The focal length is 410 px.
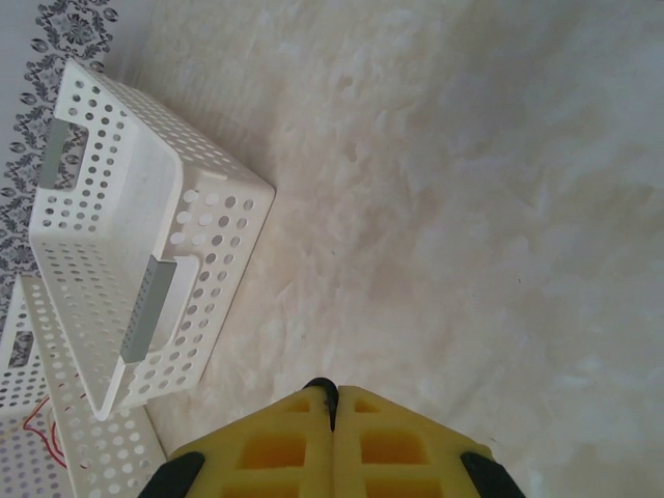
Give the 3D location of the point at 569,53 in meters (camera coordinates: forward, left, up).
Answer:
(0.180, -0.105, 0.089)

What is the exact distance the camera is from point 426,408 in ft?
0.703

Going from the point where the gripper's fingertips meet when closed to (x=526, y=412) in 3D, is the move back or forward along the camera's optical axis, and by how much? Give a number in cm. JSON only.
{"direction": "forward", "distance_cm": 8.9}

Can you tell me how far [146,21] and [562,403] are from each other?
0.555 m

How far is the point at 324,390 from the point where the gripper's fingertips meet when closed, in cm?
0.9

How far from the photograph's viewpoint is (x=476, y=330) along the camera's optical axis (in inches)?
7.86

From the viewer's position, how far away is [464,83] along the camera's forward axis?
0.695ft

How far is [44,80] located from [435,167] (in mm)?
466

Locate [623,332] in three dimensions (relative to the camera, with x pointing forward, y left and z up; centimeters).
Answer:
(16.0, -11.5, -3.1)

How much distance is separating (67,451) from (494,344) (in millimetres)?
355

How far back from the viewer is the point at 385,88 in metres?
0.245

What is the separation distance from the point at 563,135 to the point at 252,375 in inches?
10.07

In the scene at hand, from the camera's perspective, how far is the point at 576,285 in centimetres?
17.2

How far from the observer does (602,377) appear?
0.538ft

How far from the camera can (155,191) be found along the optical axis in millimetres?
434

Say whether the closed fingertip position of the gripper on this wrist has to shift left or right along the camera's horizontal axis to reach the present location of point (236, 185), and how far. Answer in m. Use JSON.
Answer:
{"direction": "left", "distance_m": 0.065}

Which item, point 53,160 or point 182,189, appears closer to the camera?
point 182,189

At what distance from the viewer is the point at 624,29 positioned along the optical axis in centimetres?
16.7

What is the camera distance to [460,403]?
0.665 ft

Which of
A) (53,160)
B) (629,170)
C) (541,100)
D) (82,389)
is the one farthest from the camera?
(53,160)

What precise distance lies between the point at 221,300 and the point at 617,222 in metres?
0.260

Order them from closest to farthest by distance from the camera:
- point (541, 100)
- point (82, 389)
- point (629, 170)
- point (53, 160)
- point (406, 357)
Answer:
point (629, 170), point (541, 100), point (406, 357), point (82, 389), point (53, 160)

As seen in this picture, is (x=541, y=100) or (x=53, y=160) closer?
(x=541, y=100)

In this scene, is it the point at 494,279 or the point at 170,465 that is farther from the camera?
the point at 494,279

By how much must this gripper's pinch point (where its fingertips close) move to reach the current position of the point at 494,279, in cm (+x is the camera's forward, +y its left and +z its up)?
(10.2, -7.7, 2.3)

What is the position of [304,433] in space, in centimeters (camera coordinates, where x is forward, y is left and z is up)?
(7.1, 0.5, -3.1)

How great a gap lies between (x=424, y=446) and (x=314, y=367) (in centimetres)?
21.0
